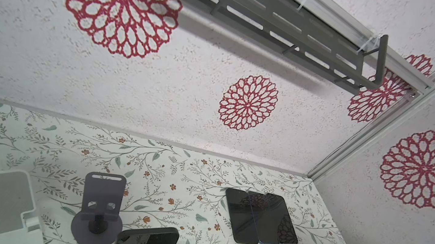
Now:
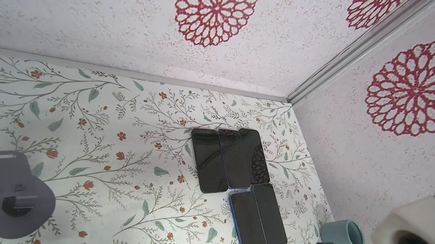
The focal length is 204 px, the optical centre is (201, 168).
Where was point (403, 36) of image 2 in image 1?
[400, 127]
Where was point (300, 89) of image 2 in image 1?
[318, 167]
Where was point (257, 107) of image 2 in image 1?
[281, 179]
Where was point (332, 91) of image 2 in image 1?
[347, 169]
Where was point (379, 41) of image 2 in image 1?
[381, 131]
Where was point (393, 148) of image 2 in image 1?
[419, 220]
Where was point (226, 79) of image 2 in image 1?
[253, 155]
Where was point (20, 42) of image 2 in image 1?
[115, 122]
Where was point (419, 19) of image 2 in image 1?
[409, 116]
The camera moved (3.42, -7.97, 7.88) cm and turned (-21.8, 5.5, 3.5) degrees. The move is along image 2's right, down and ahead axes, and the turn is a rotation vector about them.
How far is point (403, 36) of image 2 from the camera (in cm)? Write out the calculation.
Match in image 1: (400, 127)
Lens distortion: small, but non-square pixels can throw off triangulation
Depth ≈ 51.0 cm
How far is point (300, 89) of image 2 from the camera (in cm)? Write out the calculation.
Match in image 1: (318, 167)
Lens distortion: small, but non-square pixels can throw off triangulation
Depth ≈ 73.0 cm
